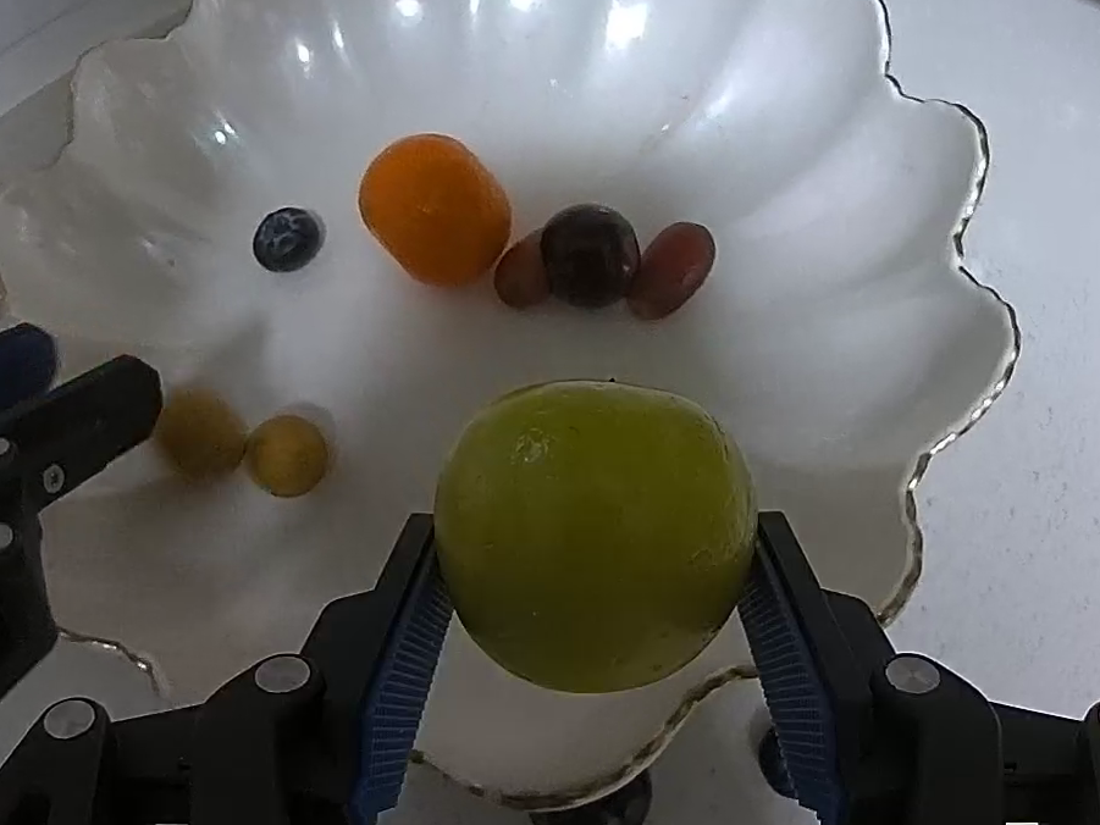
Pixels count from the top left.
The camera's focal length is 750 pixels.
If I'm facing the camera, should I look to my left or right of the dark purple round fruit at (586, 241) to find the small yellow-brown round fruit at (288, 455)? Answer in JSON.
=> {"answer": "right"}
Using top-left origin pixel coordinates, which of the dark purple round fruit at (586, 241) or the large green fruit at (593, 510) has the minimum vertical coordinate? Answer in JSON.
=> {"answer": "the dark purple round fruit"}
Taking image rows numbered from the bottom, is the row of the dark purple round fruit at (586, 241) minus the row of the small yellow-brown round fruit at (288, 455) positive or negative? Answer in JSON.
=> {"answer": "positive"}
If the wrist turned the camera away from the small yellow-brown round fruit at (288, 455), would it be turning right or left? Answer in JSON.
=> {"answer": "right"}
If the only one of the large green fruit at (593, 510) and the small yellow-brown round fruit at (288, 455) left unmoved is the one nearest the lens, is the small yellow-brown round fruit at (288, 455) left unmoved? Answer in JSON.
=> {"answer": "no"}
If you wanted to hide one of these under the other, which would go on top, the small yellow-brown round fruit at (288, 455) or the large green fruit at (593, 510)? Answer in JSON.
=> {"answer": "the large green fruit"}
